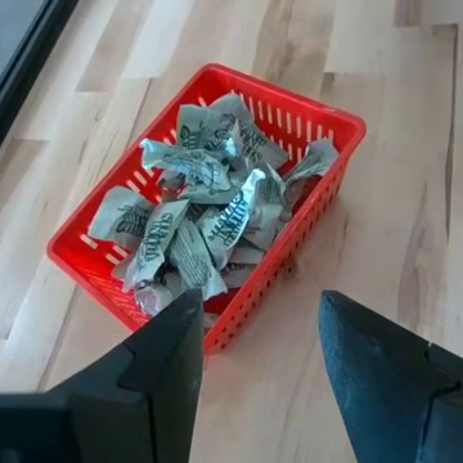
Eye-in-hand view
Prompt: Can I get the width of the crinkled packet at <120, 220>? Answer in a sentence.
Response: The crinkled packet at <120, 220> measures 0.028 m across.

